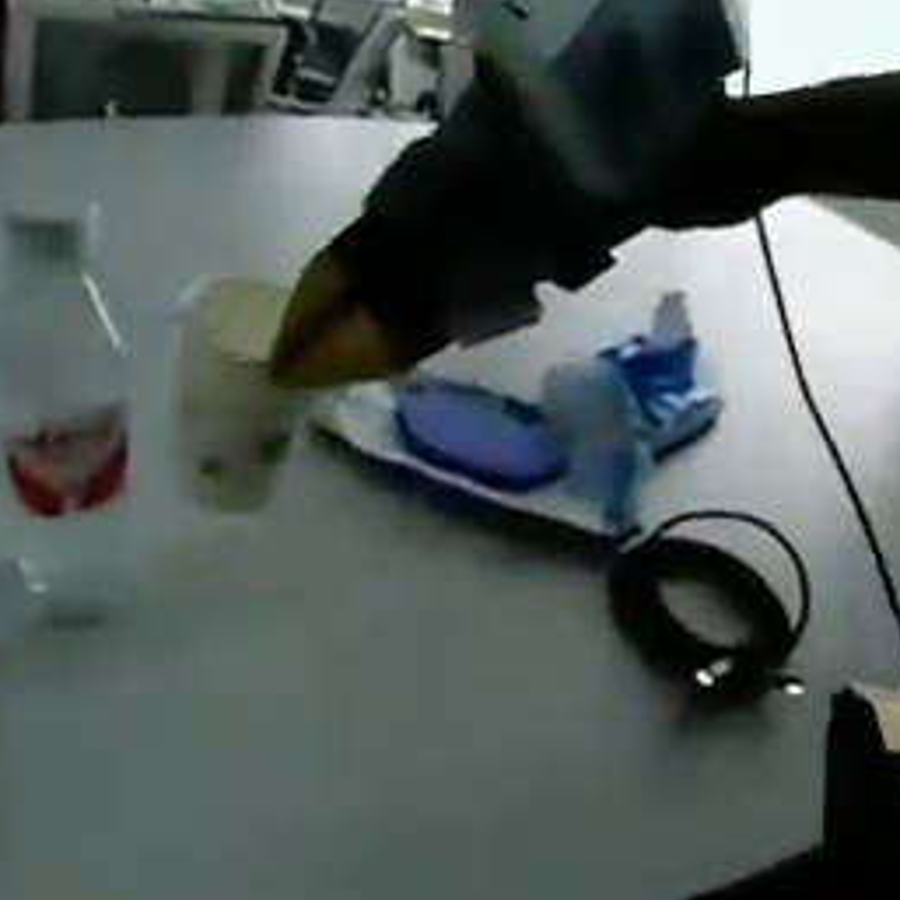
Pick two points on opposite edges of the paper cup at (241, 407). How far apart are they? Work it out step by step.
Actual size ≈ 10.3 cm
Edges: (241, 278), (241, 509)
Apparent size = 509 - 278 = 231 px
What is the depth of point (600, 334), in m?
0.609
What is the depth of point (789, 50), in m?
2.249
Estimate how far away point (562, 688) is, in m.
0.306
